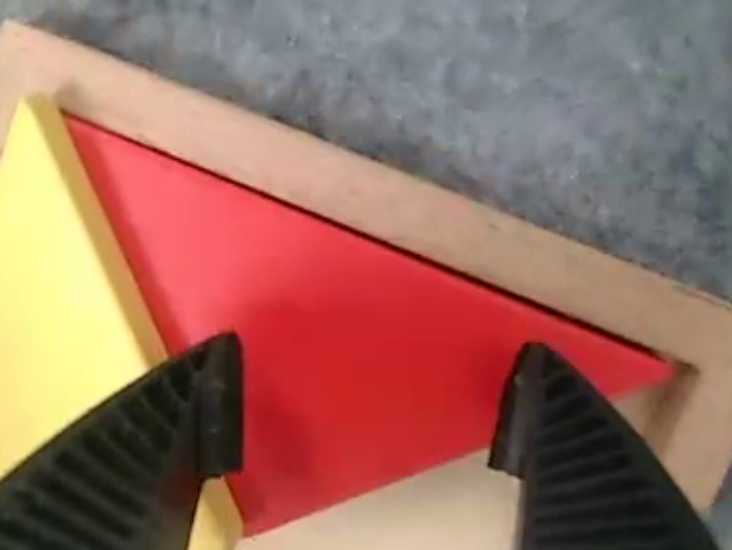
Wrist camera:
real distance the surface at 723,392 to the large red triangle seen at 343,306:
5.9 centimetres
the large red triangle seen at 343,306 z distance from camera:
13.5 centimetres
dist the surface at 527,314 to the large yellow triangle seen at 12,345:
7.8 centimetres
